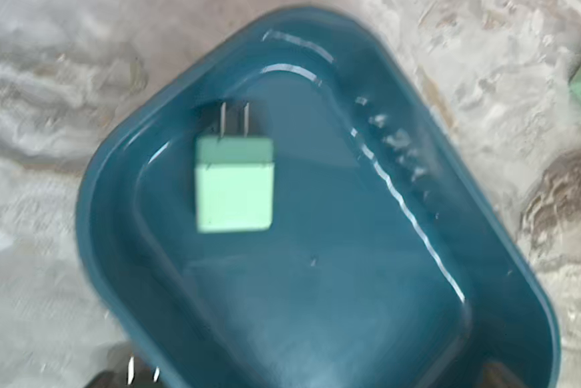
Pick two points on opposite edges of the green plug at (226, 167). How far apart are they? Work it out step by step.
Real size: about 4.0 cm
Opposite edges: (195, 167), (273, 167)
Apparent size = 273 - 195 = 78 px
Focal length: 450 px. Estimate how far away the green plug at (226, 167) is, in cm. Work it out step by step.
Distance from the camera = focal length * real size / apparent size = 450 * 4.0 / 78 = 23.1 cm
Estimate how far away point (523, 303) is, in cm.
25.5
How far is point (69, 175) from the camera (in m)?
0.240
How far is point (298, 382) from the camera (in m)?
0.270
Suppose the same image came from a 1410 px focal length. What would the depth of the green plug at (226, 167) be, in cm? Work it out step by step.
Distance from the camera = focal length * real size / apparent size = 1410 * 4.0 / 78 = 72.3 cm
